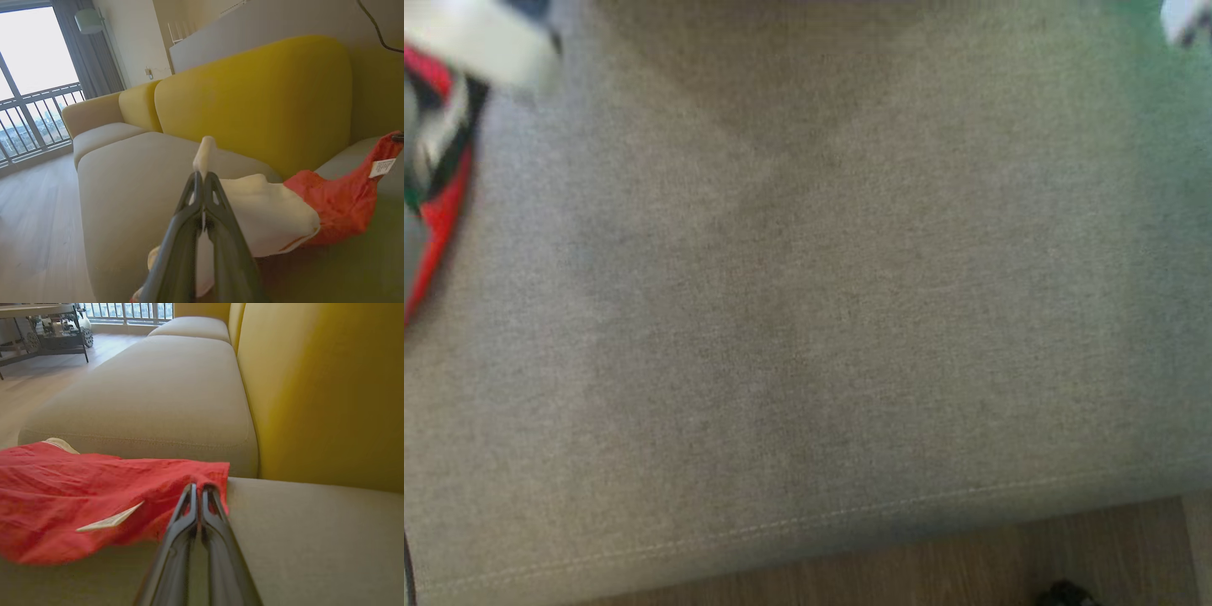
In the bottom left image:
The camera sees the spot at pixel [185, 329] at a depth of 58.9 inches.
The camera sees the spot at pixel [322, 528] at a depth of 8.9 inches.
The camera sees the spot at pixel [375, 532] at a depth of 9.0 inches.
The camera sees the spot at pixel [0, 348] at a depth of 84.3 inches.
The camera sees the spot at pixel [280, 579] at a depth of 6.9 inches.
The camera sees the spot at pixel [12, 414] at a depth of 45.9 inches.
